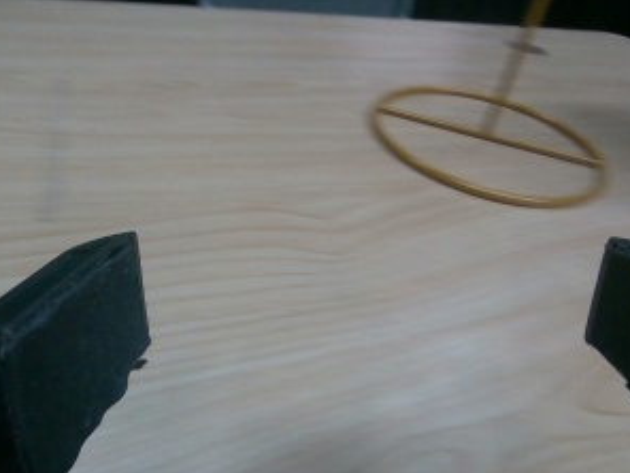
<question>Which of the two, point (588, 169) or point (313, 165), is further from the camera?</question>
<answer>The farther one is point (588, 169).</answer>
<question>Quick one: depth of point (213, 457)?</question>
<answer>That's 12.9 cm.</answer>
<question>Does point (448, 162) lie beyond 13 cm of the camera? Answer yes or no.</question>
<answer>yes</answer>
